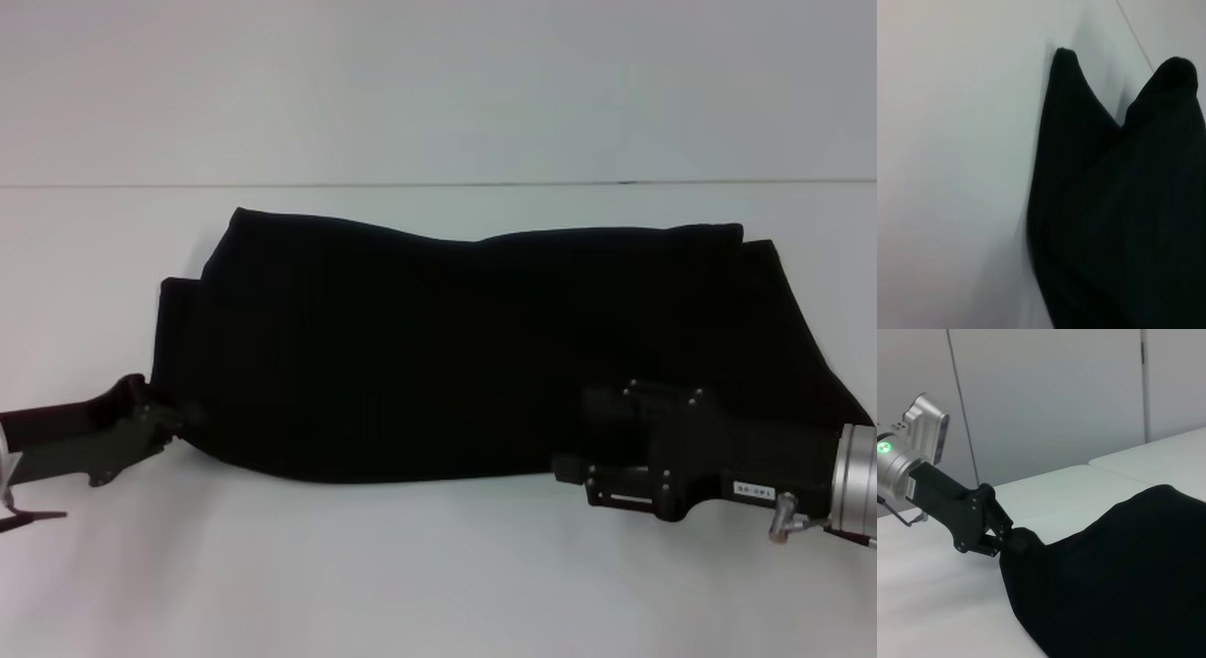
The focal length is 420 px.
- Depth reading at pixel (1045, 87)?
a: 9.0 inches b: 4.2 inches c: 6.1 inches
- a
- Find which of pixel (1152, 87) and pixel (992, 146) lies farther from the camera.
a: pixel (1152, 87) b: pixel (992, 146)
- a
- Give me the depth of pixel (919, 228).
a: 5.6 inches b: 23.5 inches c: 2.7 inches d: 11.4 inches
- a
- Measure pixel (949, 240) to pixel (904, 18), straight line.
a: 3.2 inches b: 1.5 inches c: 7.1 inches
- a
